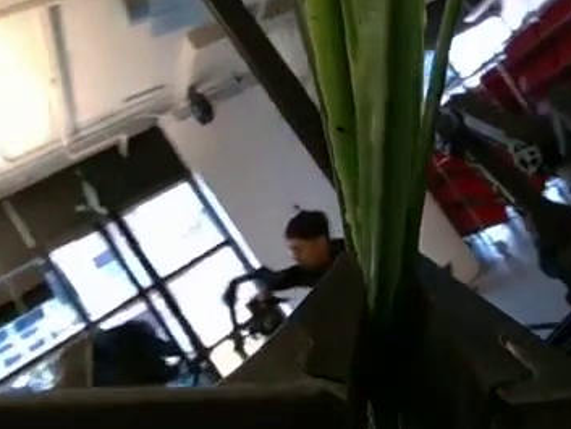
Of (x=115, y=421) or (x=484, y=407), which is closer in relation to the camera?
(x=115, y=421)

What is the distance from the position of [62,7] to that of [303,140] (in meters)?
2.812

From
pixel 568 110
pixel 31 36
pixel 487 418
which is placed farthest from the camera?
pixel 31 36

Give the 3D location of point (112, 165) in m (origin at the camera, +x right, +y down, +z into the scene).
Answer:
(-1.438, -0.413, 4.542)

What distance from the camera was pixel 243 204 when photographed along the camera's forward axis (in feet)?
15.519

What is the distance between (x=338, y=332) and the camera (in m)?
0.071

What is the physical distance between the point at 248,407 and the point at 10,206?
4.477 metres

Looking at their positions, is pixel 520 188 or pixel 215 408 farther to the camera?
pixel 520 188

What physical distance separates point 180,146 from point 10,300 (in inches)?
70.32

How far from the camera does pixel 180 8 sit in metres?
3.114

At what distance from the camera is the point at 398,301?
0.305 ft

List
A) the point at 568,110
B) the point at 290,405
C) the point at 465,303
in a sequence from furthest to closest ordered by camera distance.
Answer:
the point at 568,110
the point at 465,303
the point at 290,405

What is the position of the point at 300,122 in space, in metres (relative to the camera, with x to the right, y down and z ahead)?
(0.019, -0.114, 0.645)

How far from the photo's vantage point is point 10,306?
3820 mm

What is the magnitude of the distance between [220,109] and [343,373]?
5.034 metres

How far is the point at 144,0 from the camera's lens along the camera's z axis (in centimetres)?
292.8

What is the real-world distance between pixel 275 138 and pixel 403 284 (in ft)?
16.314

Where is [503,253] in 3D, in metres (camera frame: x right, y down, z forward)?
(1.841, 0.328, 4.261)

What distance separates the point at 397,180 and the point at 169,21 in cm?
334.5

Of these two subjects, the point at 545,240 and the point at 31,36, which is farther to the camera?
the point at 31,36

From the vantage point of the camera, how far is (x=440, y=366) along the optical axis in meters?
0.073

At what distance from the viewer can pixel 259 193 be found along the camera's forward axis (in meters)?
4.790

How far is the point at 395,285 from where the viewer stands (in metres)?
0.093
